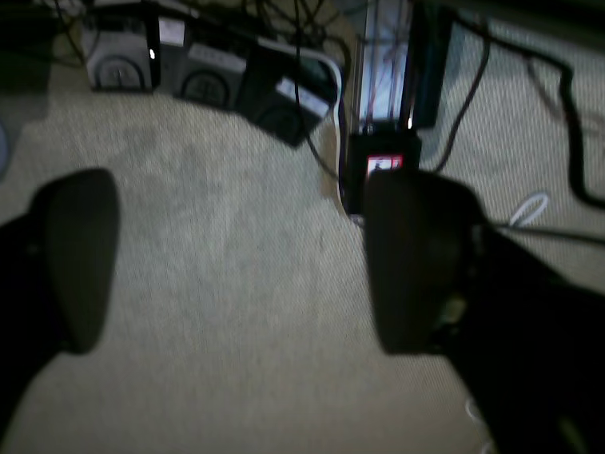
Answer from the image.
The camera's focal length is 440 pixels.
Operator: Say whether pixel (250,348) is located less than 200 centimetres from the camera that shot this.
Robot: Yes
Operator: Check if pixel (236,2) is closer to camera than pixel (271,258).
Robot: Yes
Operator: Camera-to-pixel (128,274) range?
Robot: Its depth is about 86.5 centimetres.
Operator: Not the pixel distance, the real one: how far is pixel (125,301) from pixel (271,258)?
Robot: It's about 34.3 centimetres.
